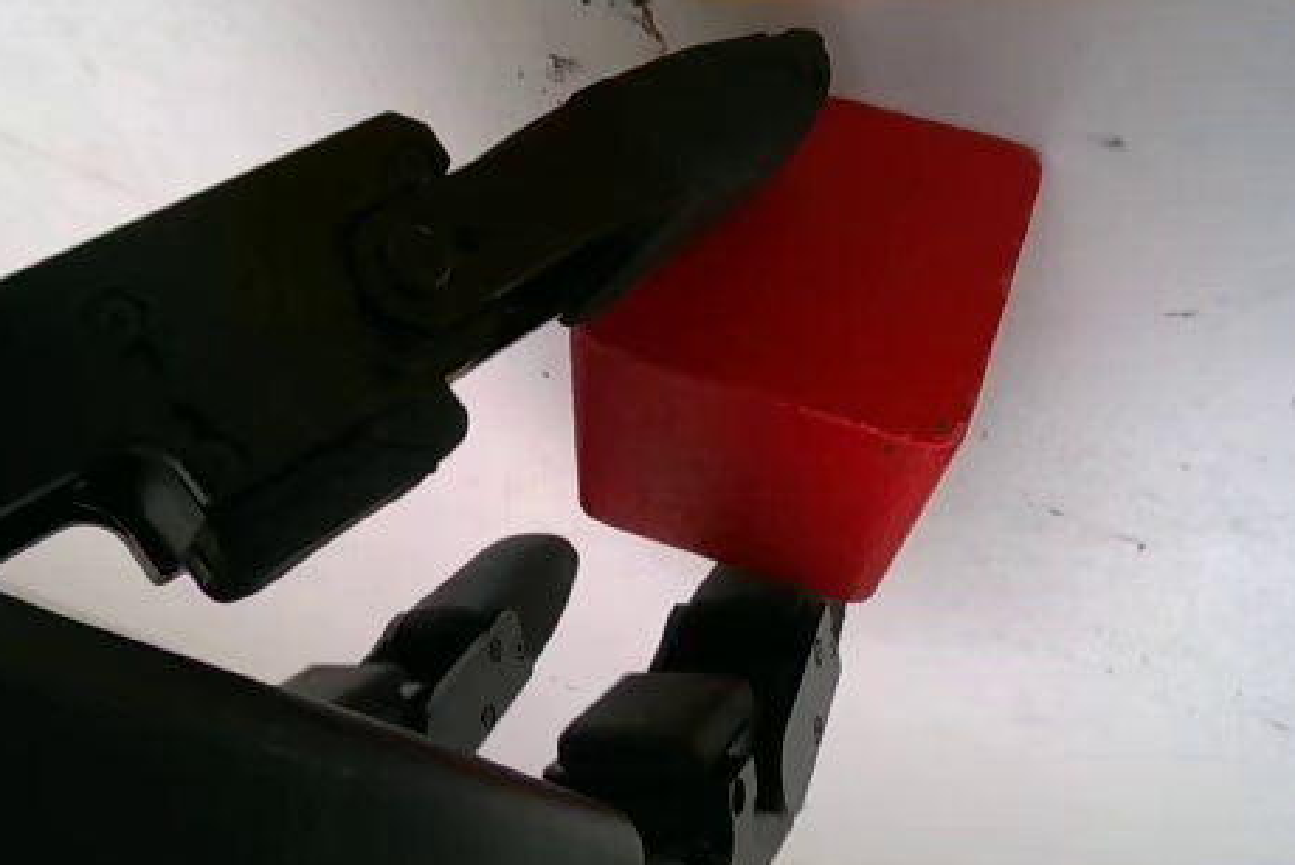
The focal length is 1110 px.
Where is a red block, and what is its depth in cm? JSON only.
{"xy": [817, 342], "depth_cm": 12.2}
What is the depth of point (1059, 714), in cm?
29.3
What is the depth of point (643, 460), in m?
0.138
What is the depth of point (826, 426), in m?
0.119
